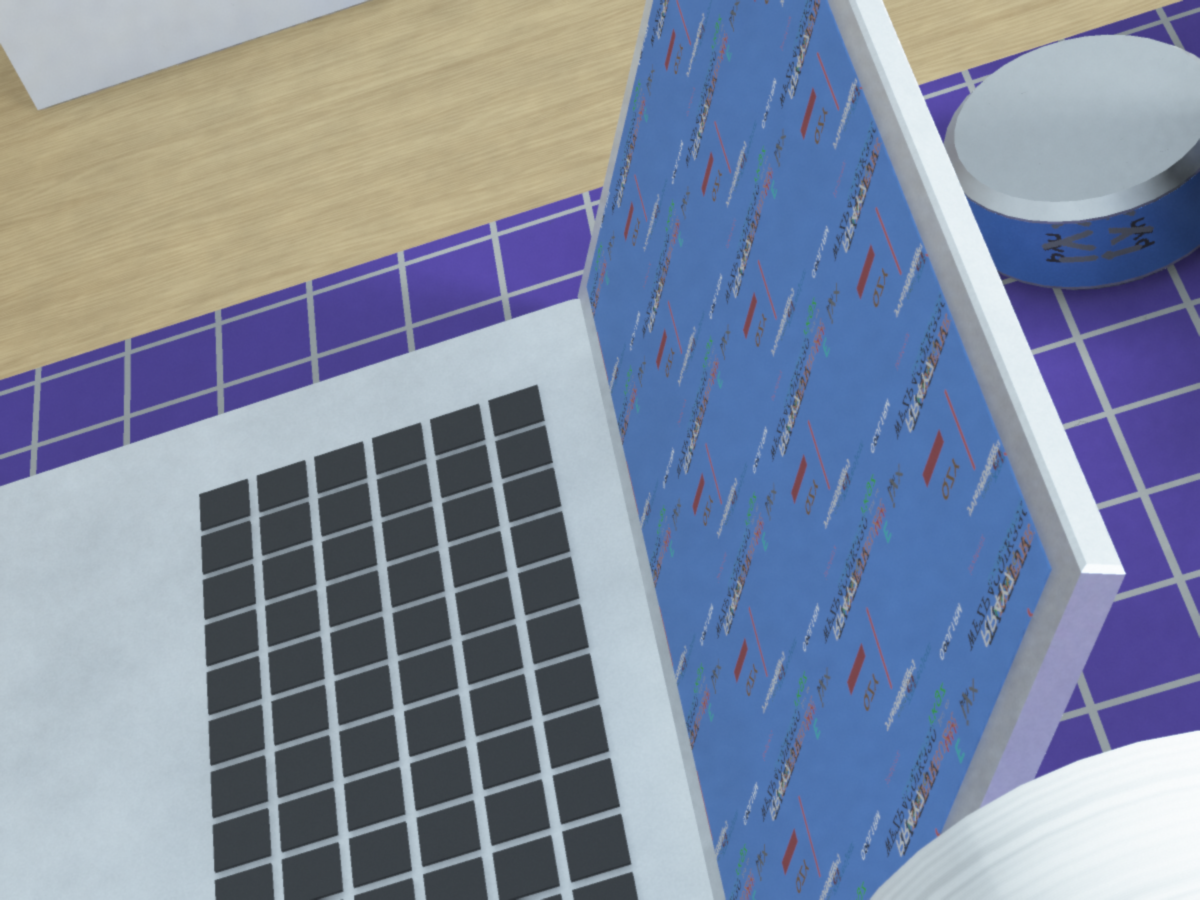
The distance from the camera to the can at pixel (1084, 161) is 73.8cm.
Point (406, 454) and the can at pixel (1084, 161) sit about 22.0cm from each other.
In the real scene, point (681, 522) and point (712, 367) are separated by 4.6cm, point to point.
